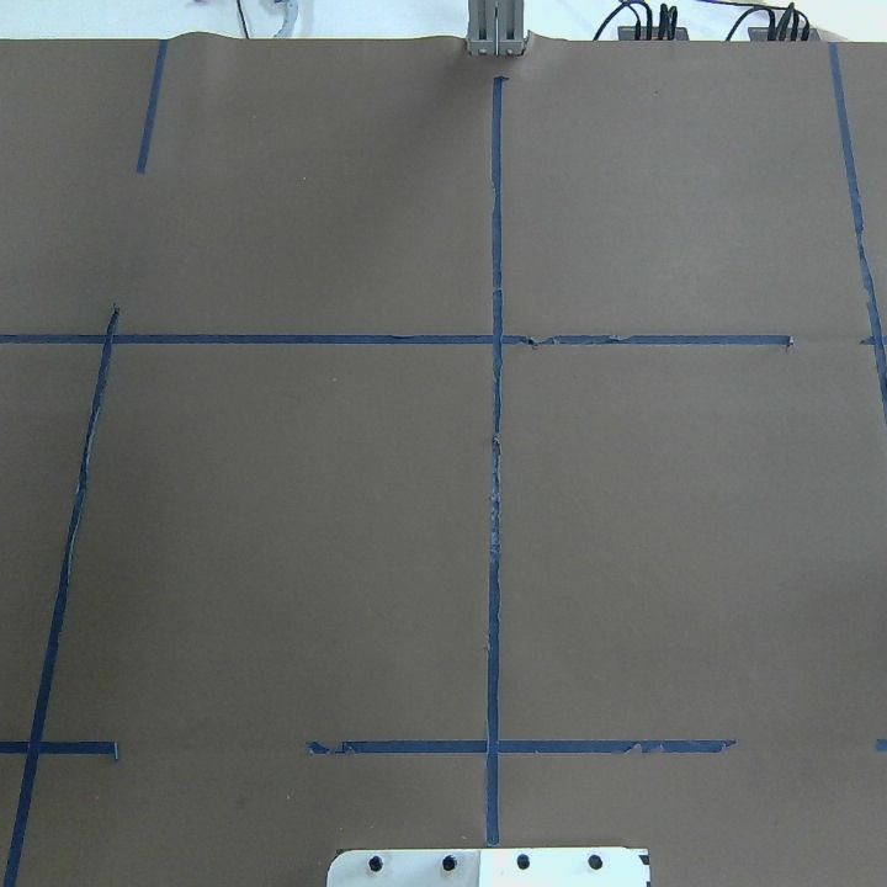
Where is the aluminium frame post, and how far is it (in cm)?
(495, 27), 99.2 cm
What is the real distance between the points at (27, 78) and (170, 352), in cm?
43.0
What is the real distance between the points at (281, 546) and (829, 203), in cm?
70.3
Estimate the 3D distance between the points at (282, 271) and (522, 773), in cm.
56.8
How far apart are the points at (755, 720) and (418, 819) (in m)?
0.310
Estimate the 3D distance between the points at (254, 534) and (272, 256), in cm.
31.1
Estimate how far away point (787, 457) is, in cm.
85.4
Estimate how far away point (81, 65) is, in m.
1.022
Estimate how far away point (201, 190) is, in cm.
95.9
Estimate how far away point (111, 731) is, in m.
0.760
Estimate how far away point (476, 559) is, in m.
0.816
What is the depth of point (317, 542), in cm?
82.3
